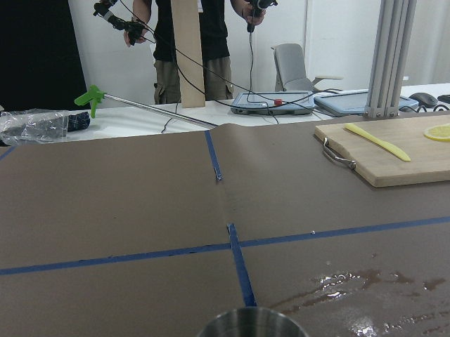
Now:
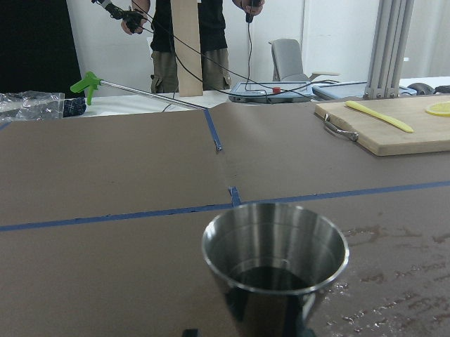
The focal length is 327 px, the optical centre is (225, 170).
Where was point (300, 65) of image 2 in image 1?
[303, 70]
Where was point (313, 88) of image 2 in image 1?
[314, 98]
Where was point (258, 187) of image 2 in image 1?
[256, 224]
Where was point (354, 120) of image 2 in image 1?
[353, 146]
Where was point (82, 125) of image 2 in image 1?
[86, 149]
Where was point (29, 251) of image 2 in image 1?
[35, 297]
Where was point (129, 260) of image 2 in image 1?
[130, 308]
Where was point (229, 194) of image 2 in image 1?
[227, 232]
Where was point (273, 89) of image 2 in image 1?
[275, 101]
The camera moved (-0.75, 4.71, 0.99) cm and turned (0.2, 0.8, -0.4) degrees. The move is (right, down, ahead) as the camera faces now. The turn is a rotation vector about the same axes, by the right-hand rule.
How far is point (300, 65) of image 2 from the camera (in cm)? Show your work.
Same point in image 1: (303, 70)
Lens distortion: small
Without the rotation = (303, 70) rotated by (-0.2, -0.8, 0.4) degrees = (299, 72)
Parallax in y = 72 - 65 = 7 px, too small to triangulate
Depth ≈ 237.0 cm
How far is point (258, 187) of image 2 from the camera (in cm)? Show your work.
Same point in image 1: (256, 224)
Lens distortion: small
Without the rotation = (256, 224) rotated by (-0.2, -0.8, 0.4) degrees = (251, 225)
Parallax in y = 225 - 187 = 38 px
Pixels from centre = 225 - 170 = 55 px
Depth = (focal length * move down - pixels from centre * move ahead) / parallax = (327 * 4.71 - 55 * 0.99) / 38 = (1540.17 - 54.45) / 38 = 1485.72 / 38 = 39.1 cm
